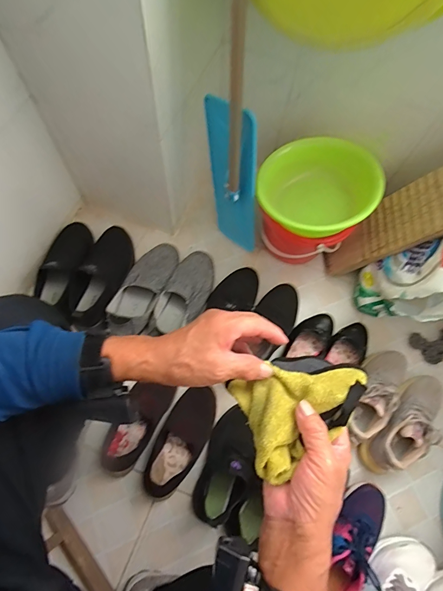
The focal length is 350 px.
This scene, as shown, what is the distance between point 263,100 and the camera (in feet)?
2.605

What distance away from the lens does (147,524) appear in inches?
27.96

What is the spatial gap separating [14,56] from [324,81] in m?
0.572

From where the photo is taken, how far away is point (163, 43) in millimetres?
519

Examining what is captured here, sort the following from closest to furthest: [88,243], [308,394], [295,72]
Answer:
[308,394] < [295,72] < [88,243]

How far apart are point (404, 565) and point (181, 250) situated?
0.832 metres

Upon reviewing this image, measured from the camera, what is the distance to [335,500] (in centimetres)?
31.6

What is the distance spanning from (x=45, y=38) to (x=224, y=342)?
53.0cm

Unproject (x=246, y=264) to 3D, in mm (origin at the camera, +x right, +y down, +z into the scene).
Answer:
(65, -80, 909)

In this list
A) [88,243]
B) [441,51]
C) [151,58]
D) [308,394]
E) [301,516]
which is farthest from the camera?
[88,243]

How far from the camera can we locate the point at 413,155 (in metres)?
0.801

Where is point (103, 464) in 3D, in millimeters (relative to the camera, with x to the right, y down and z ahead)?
(-238, 340, 709)

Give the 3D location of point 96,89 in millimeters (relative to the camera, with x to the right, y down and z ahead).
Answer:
(-248, -409, 702)

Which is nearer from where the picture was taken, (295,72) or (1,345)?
(1,345)

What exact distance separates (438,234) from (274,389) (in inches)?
21.40

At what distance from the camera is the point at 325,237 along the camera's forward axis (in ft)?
2.428

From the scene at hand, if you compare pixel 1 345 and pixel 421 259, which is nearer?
pixel 1 345

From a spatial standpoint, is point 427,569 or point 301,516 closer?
point 301,516

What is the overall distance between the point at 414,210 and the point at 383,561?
0.702 meters

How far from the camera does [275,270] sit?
0.924 meters

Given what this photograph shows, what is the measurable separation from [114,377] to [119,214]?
0.781 metres

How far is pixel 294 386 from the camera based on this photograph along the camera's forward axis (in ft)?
1.189

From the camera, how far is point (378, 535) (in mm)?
702
